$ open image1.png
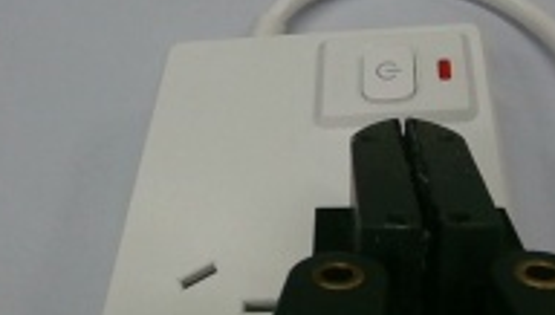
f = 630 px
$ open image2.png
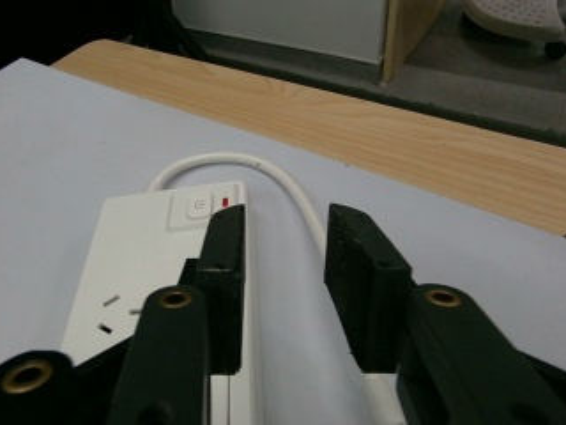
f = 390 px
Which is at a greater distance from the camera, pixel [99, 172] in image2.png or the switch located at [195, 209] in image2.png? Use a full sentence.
Comparing pixel [99, 172] in image2.png with the switch located at [195, 209] in image2.png, the object at greater depth is pixel [99, 172] in image2.png.
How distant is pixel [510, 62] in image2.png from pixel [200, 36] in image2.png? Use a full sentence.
Between pixel [200, 36] in image2.png and pixel [510, 62] in image2.png, the distance is 119.1 cm.
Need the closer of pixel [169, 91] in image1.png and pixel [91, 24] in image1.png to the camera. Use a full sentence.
Between pixel [169, 91] in image1.png and pixel [91, 24] in image1.png, the lens is nearest to pixel [169, 91] in image1.png.
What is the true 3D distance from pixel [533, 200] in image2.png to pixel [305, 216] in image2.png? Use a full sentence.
The vector from pixel [533, 200] in image2.png to pixel [305, 216] in image2.png has a length of 14.4 cm.
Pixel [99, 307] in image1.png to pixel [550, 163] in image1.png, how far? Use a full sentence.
The segment joining pixel [99, 307] in image1.png and pixel [550, 163] in image1.png has a length of 12.1 cm.
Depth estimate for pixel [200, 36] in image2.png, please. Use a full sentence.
The z-distance from the camera to pixel [200, 36] in image2.png is 163.0 cm.
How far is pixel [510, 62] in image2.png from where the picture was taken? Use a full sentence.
Along the camera's viewing axis, pixel [510, 62] in image2.png is 139.0 cm out.
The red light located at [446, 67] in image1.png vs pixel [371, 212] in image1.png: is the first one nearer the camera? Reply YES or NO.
NO.
